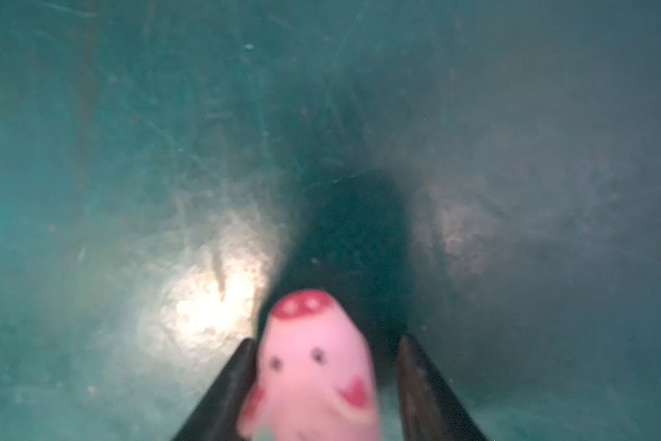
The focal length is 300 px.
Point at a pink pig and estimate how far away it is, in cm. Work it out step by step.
Position in the image: (312, 395)
Edges: (256, 380), (374, 380)
Size in the image = 374 - 256 = 118 px
True size ~ 3.1 cm
Depth = focal length * true size / size in the image = 300 * 3.1 / 118 = 7.9 cm
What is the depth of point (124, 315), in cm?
10.0
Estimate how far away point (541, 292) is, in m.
0.088
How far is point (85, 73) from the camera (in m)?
0.085
